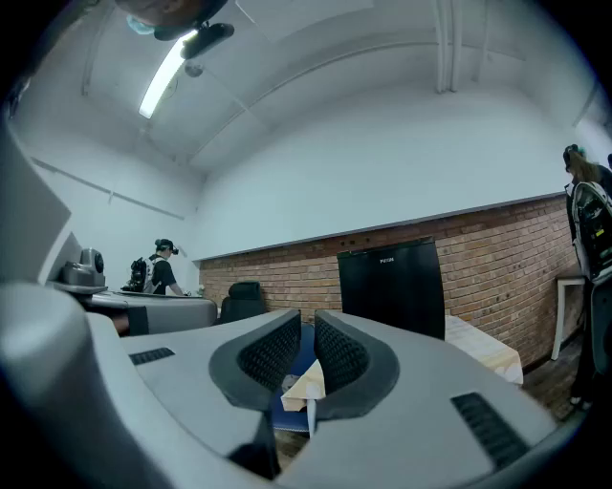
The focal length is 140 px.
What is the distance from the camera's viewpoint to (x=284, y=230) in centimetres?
126.0

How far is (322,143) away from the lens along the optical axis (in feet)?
4.177

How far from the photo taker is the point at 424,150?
2.715 feet

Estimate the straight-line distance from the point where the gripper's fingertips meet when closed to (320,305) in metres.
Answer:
1.103

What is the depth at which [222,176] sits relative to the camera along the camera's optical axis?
6.931ft

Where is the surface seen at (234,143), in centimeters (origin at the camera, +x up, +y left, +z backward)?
(159.0, 117.8, -197.9)

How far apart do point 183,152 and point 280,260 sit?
2869 mm

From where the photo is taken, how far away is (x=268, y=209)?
55.51 inches

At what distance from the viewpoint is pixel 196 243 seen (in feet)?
6.756

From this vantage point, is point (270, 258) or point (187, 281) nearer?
point (270, 258)

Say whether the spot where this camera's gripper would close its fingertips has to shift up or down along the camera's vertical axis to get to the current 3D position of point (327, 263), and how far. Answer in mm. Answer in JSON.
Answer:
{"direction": "down", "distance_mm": 131}

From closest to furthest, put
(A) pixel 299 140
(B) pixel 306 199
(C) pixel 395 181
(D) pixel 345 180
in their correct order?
(C) pixel 395 181, (D) pixel 345 180, (B) pixel 306 199, (A) pixel 299 140

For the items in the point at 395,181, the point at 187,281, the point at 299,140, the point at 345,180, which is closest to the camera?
the point at 395,181

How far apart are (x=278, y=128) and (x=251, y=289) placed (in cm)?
205.8

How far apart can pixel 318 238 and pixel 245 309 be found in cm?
92.2

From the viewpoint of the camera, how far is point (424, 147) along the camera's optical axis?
82.9 cm

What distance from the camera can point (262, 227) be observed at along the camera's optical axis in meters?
1.393

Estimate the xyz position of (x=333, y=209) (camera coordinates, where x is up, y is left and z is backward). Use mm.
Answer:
(236, -204, -1085)

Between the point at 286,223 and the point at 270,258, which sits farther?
the point at 270,258

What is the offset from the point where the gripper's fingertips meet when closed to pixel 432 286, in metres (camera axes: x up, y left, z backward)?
(-0.122, -0.488, -0.331)

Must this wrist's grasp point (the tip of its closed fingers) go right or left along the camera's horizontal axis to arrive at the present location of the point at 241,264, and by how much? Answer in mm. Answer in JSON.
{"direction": "left", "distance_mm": 765}

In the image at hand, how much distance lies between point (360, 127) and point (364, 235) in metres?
1.034

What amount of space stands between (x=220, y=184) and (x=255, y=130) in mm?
1015

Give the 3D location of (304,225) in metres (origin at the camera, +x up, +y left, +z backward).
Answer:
(0.119, 0.017, -1.174)

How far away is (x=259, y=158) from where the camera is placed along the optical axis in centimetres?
170.6

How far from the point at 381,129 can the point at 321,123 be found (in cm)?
66.5

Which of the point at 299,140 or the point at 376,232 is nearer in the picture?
the point at 376,232
